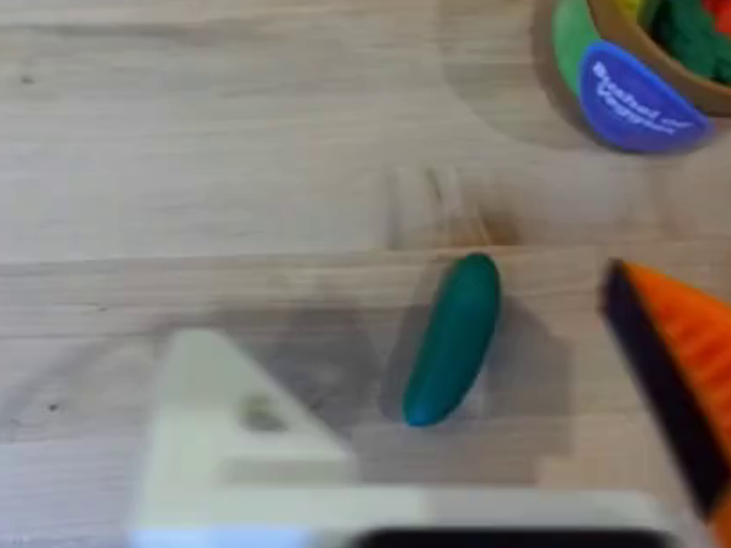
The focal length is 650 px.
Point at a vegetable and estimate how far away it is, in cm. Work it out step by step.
Location: (452, 340)
Edge pixels: (428, 425), (485, 257)
Size in pixels = √((485 − 428)² + (425 − 257)²) = 177 px
Actual size ≈ 8.7 cm
Distance from the camera = focal length × actual size / size in pixels = 650 × 8.7 / 177 = 31.9 cm
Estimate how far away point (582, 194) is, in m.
0.359
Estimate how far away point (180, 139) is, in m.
0.359
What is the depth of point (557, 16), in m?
0.336
